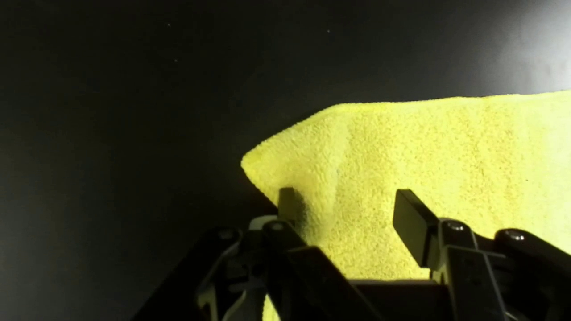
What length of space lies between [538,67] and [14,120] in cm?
32.6

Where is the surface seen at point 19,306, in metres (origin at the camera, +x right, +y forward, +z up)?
(-0.109, 0.134, -0.059)

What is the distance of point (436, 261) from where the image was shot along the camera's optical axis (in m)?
0.130

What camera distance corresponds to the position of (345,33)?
0.193m

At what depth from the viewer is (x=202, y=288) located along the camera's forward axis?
3.55 inches

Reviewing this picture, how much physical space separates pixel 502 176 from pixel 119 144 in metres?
0.234

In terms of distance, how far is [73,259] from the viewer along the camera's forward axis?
142 millimetres

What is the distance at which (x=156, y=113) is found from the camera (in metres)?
0.156

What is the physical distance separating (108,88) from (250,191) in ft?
0.268

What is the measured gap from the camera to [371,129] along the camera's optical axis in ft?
0.628

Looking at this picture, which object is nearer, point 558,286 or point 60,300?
point 558,286

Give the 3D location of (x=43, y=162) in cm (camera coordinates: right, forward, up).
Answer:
(-10.4, 14.0, 0.0)

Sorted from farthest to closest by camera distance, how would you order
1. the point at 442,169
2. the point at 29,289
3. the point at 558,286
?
the point at 442,169
the point at 29,289
the point at 558,286

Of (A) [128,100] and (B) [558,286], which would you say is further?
(A) [128,100]

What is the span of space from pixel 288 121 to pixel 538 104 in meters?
0.193

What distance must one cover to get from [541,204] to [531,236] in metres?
0.149

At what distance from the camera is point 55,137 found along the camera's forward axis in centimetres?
14.2

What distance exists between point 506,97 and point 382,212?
0.426 ft

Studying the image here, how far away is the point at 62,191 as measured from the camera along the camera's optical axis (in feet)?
0.466

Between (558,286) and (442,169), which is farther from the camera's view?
(442,169)

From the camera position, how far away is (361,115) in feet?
0.627

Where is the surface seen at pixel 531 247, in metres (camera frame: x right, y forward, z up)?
(0.082, 0.110, -0.029)

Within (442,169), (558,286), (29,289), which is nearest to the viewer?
(558,286)
